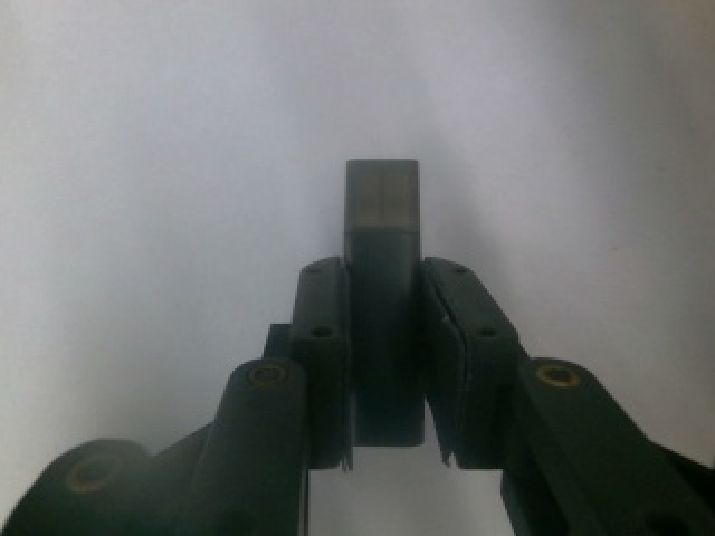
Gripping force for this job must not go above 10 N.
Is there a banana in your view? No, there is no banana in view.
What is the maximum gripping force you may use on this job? The maximum gripping force is 10 N.
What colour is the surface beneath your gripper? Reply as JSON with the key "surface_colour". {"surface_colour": "white"}
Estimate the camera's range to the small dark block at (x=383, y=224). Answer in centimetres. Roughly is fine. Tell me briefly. About 9 cm from the camera.
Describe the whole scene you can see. Two dark gripper fingers reach in from the bottom of the view, with a dark rectangular object between them. The object has a paler, brownish-grey section at its far end. Behind it is a plain, pale surface with soft shadows.
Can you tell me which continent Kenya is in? Kenya is in Africa.
